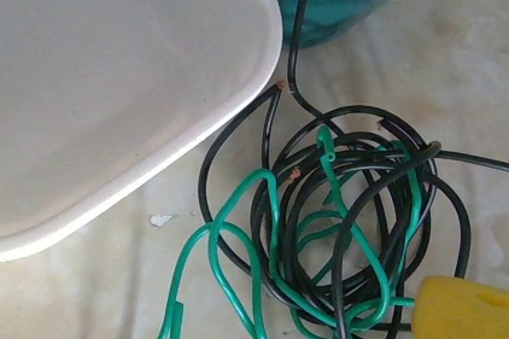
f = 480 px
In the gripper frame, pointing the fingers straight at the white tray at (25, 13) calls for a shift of 8 centimetres to the left and 2 centimetres up.
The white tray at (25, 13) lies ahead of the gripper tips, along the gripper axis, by 16 centimetres.
